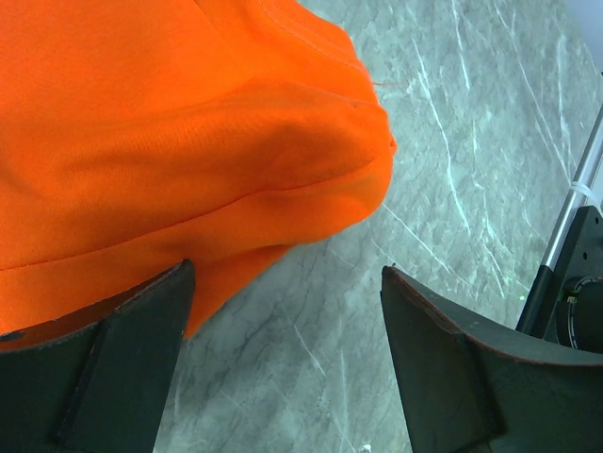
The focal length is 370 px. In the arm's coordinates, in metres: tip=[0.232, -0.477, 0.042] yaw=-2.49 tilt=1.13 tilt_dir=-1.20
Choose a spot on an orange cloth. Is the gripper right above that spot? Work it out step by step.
Orange cloth: pixel (212, 132)
Spot straight below the gripper: (262, 274)
Gap right in the picture ≈ -0.034 m
Gap up in the picture ≈ 0.049 m
Picture right, in the arm's axes = (cos(yaw), sin(yaw)) = (cos(-2.49), sin(-2.49)) = (-0.795, -0.606)
Picture up, in the arm's axes = (-sin(yaw), cos(yaw)) = (0.606, -0.795)
Move = gap right * picture right + gap up * picture up = -0.034 * (-0.795, -0.606) + 0.049 * (0.606, -0.795) = (0.057, -0.018) m
Target = tip + move = (0.232, -0.477) + (0.057, -0.018) = (0.289, -0.495) m
Length of the move = sqrt(0.057^2 + (-0.018)^2) = 0.060 m
Lined up (within 0.02 m)? 0.060 >= 0.02, so no
